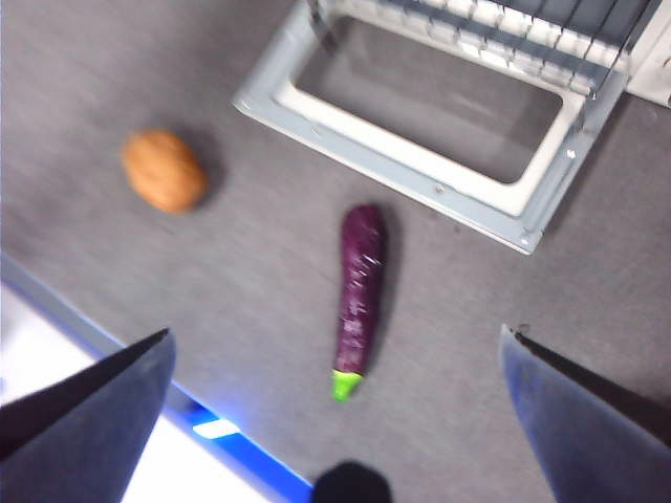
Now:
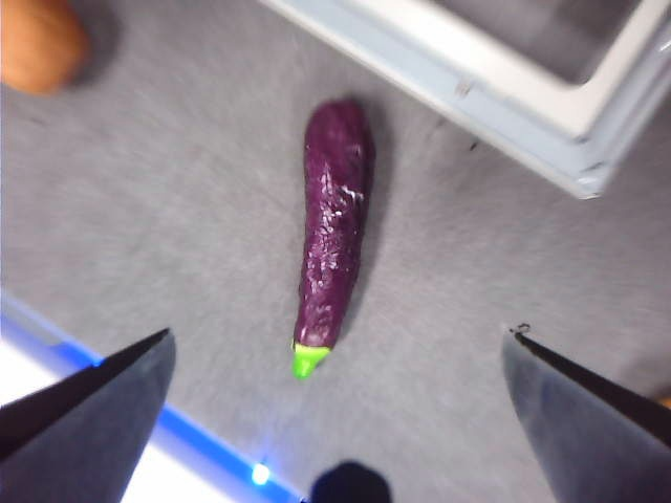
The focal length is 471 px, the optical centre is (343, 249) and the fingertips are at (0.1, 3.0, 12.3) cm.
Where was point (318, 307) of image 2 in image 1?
[350, 340]
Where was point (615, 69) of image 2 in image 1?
[536, 173]
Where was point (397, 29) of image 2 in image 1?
[396, 161]
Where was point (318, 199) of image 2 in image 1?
[348, 264]
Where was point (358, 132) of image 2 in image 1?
[375, 222]
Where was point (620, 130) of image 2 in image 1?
[543, 209]
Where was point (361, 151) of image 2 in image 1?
[377, 234]
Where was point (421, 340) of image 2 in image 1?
[429, 371]
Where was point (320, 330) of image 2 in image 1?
[351, 358]
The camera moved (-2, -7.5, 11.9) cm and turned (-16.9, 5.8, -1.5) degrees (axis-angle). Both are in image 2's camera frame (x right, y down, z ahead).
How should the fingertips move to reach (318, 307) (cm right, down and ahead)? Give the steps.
In image 1: (350, 340)
Lens distortion: small
With the camera's turn undone = (350, 340) rotated by (16.9, -5.8, 1.5) degrees = (302, 199)
Parallax in y = 199 − 307 = -108 px
Pixels from centre = 199 − 249 = -50 px
Depth = (focal length × move down − pixels from centre × move ahead) / parallax = (471 × (-7.5) − (-50) × 11.9) / (-108) = (-3532.5 − (-595)) / (-108) = -2937.5 / (-108) = 27.2 cm
Right of the camera = (x − centre x) × depth / focal length = (318 − 343) × 27.2 / 471 = -1.4 cm
Down from the camera = (y − centre y) × depth / focal length = (307 − 249) × 27.2 / 471 = 3.3 cm
Offset = (right, down, depth) − fingertips = (-1.4, 3.3, 27.2) − (0.1, 3.0, 12.3) = (-1.5, 0.3, 14.9) cm
Would the fingertips close on that exact spot? no
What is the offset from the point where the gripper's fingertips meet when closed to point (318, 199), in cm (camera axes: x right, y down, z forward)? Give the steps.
In image 1: (348, 264)
Lens distortion: small
With the camera's turn undone = (348, 264) rotated by (16.9, -5.8, 1.5) degrees = (301, 121)
Parallax in y = 121 − 199 = -78 px
Pixels from centre = 121 − 249 = -128 px
Depth = (focal length × move down − pixels from centre × move ahead) / parallax = (471 × (-7.5) − (-128) × 11.9) / (-78) = (-3532.5 − (-1523.2)) / (-78) = -2009.3 / (-78) = 25.8 cm
Right of the camera = (x − centre x) × depth / focal length = (318 − 343) × 25.8 / 471 = -1.4 cm
Down from the camera = (y − centre y) × depth / focal length = (199 − 249) × 25.8 / 471 = -2.7 cm
Offset = (right, down, depth) − fingertips = (-1.4, -2.7, 25.8) − (0.1, 3.0, 12.3) = (-1.5, -5.7, 13.5) cm
Would the fingertips close on that exact spot? no
